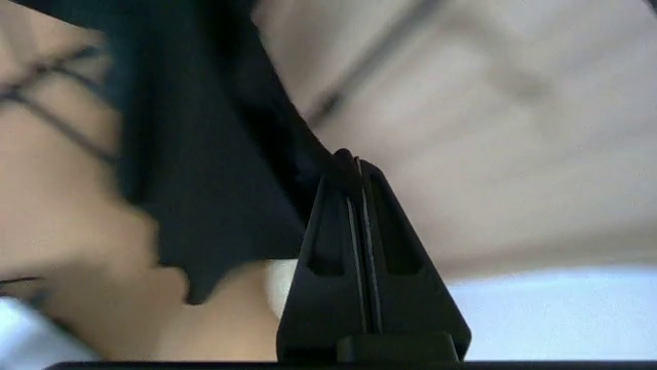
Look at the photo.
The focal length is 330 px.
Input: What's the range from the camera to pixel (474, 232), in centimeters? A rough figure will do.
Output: around 114 cm
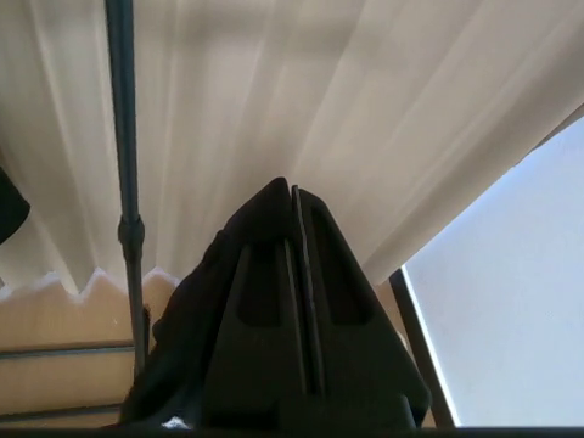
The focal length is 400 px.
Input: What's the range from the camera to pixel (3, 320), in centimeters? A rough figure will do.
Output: around 110 cm
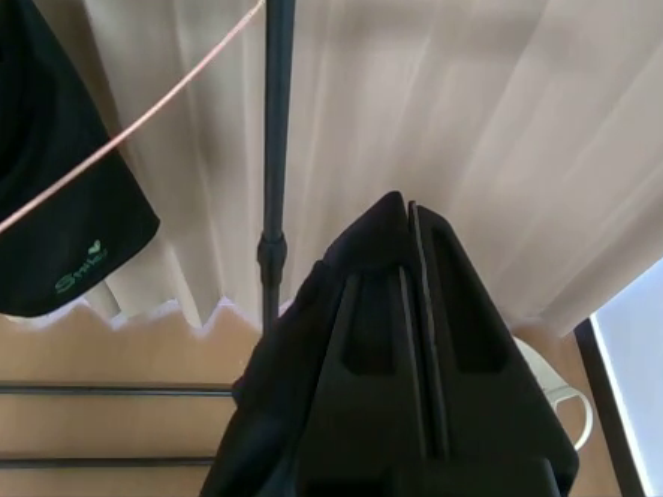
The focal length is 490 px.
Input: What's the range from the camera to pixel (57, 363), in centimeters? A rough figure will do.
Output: around 128 cm
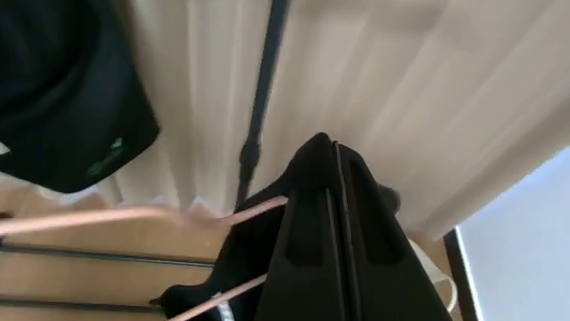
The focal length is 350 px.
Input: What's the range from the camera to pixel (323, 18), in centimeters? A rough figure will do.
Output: around 69 cm
